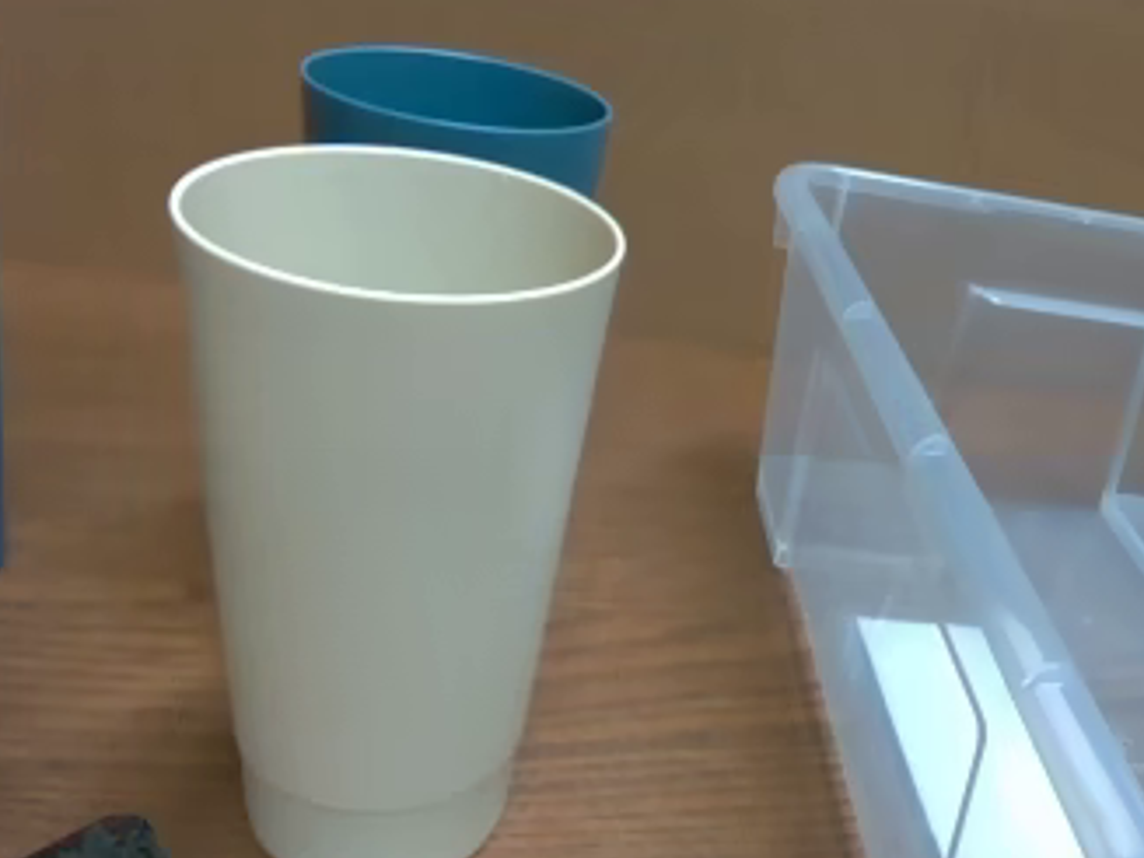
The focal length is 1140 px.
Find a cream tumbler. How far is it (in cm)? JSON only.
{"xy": [418, 562], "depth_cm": 22.9}
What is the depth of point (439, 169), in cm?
26.6
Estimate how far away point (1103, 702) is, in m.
0.406
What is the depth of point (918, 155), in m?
0.589
